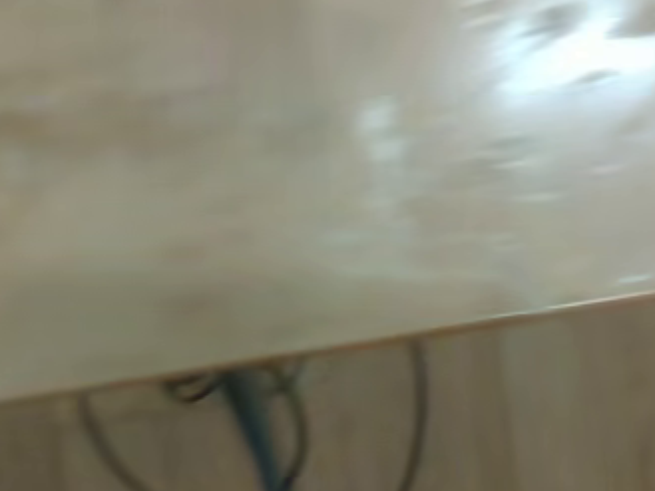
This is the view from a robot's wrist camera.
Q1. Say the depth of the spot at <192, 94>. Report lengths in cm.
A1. 28.7

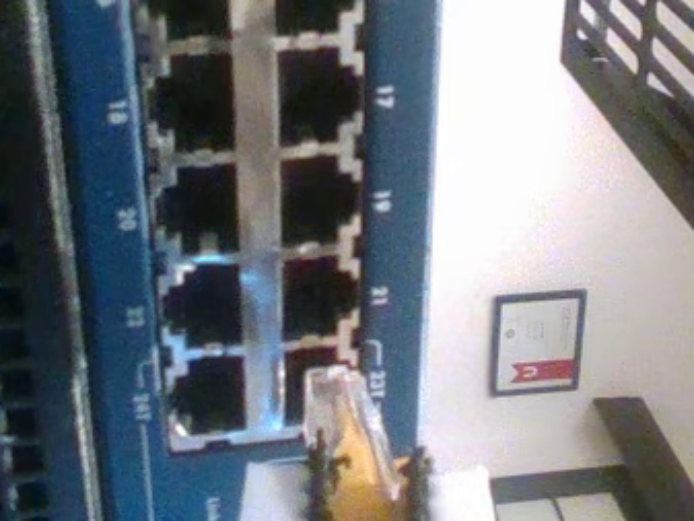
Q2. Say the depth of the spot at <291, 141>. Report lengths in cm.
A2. 15.0

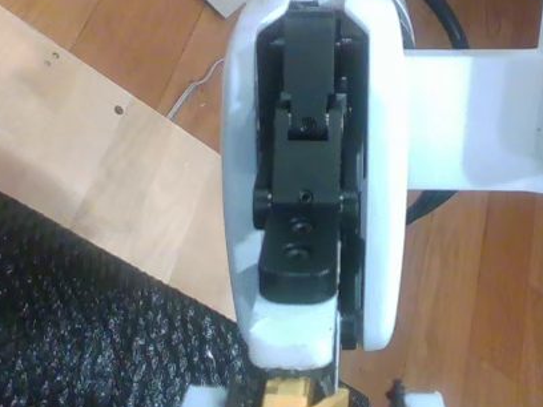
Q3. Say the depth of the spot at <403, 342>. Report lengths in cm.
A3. 177.1

